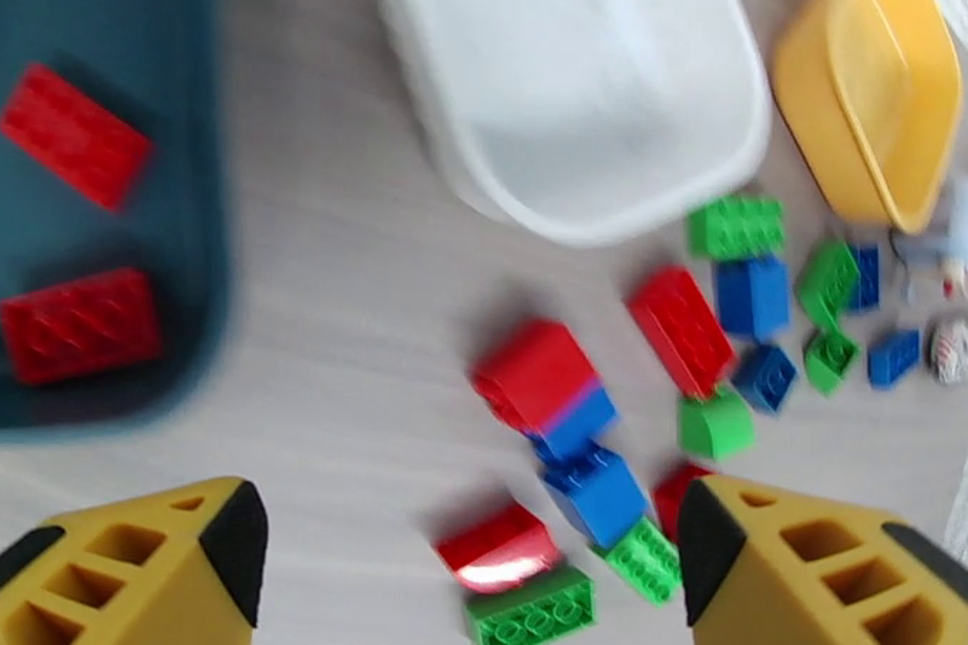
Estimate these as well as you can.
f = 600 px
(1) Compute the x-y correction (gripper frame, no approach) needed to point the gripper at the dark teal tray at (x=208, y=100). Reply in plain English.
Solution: To center the dark teal tray at (x=208, y=100) on the tool axis, the gripper moves 3.2 inches left and 1.6 inches up.
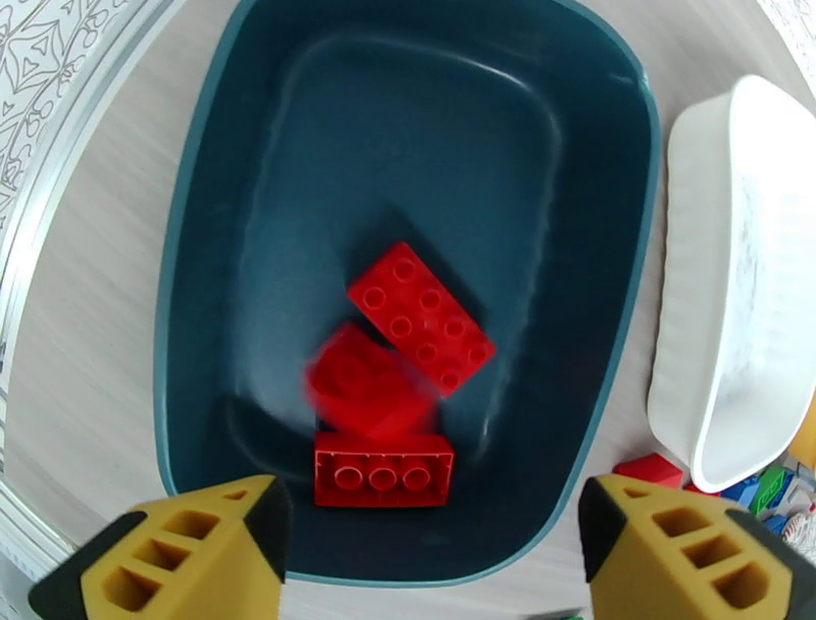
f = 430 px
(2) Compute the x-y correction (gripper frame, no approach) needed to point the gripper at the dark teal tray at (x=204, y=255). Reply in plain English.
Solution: To center the dark teal tray at (x=204, y=255) on the tool axis, the gripper moves 3.2 inches left and 1.4 inches up.
